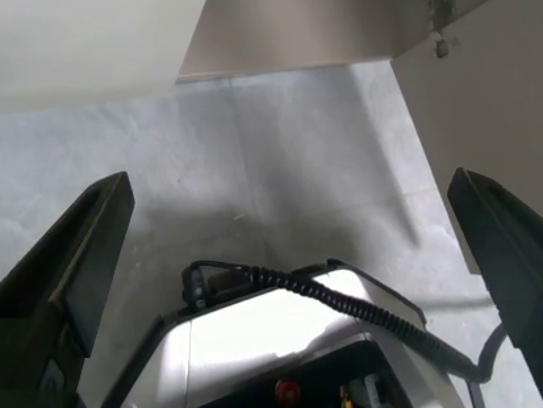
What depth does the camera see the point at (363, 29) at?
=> roughly 691mm
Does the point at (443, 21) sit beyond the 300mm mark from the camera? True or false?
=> true
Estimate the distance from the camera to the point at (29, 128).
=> roughly 639mm
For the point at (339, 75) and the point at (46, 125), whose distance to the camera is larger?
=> the point at (339, 75)
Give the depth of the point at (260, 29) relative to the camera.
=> roughly 628mm
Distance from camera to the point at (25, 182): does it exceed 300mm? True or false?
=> true
